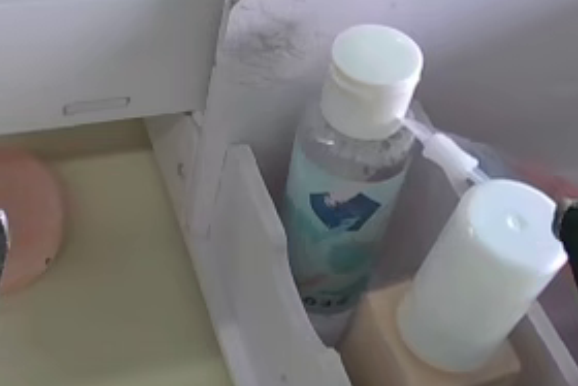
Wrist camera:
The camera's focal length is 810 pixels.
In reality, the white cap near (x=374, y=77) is 2 cm wide.
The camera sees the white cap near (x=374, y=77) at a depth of 19 cm.
